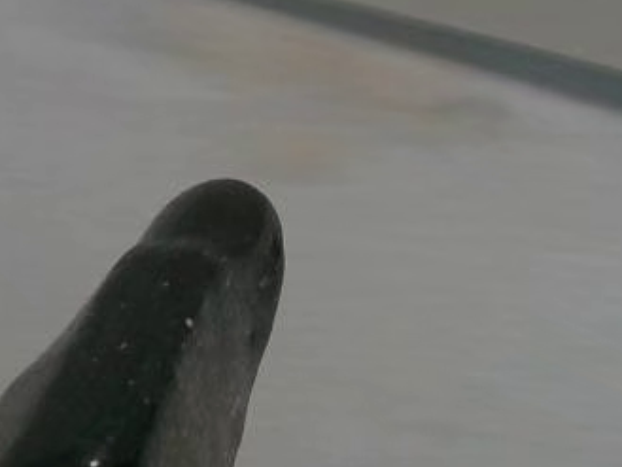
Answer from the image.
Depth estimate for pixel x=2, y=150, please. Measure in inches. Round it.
around 10 inches
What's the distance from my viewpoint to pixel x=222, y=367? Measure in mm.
around 79 millimeters
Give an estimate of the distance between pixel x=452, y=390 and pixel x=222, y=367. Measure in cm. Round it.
around 18 centimeters
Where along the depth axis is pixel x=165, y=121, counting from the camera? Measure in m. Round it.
around 0.23 meters
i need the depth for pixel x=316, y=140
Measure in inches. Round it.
around 9 inches
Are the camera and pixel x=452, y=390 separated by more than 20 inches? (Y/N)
N
